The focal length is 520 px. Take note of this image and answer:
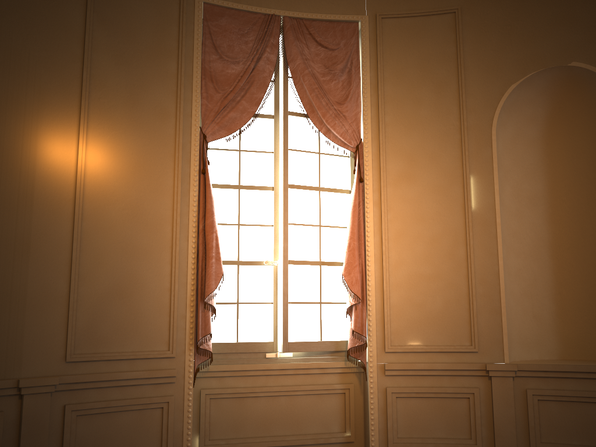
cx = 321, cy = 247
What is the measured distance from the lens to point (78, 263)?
3.39 meters

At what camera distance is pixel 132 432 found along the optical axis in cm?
345

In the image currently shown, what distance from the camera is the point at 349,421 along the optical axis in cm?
412

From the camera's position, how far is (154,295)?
3631 millimetres

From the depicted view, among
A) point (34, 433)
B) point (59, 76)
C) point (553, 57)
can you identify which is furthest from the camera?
point (553, 57)

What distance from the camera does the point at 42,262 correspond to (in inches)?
128

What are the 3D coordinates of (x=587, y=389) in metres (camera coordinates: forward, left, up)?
(3.63, -1.87, -1.00)

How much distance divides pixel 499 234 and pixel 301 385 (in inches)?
76.6

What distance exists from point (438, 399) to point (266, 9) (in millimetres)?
3405

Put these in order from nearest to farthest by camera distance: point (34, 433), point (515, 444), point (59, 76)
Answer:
point (34, 433), point (59, 76), point (515, 444)

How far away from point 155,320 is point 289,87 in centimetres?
217

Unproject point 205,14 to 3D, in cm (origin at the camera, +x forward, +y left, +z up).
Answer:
(409, 92, 184)

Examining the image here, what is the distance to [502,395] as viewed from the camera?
377 cm

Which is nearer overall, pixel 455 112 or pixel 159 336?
pixel 159 336

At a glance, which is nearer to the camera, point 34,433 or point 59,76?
point 34,433

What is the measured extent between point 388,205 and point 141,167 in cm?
189

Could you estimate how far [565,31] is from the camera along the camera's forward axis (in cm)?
399

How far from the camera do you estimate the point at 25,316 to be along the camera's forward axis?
3157mm

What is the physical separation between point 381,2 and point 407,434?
3.53 meters

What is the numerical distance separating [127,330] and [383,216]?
2.08 metres

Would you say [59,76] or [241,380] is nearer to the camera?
[59,76]

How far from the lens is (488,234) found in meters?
3.99

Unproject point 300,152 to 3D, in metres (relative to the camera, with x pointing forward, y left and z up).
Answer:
(4.28, 0.18, 0.78)
